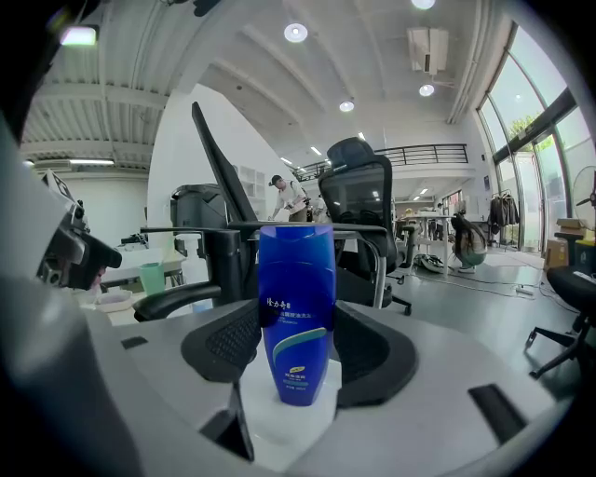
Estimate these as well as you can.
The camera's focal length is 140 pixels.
1. So how far away from us is the blue bottle near (295,312) in this picture in m?
About 0.076 m
2. Need depth of the spot at pixel (288,296) from the camera. Give it in m.
About 0.076 m
3. Estimate the distance between the camera and the spot at pixel (232,123). Give it in m.
About 2.417 m
4. Distance of the spot at pixel (321,185) from the lens in m?
About 0.921 m
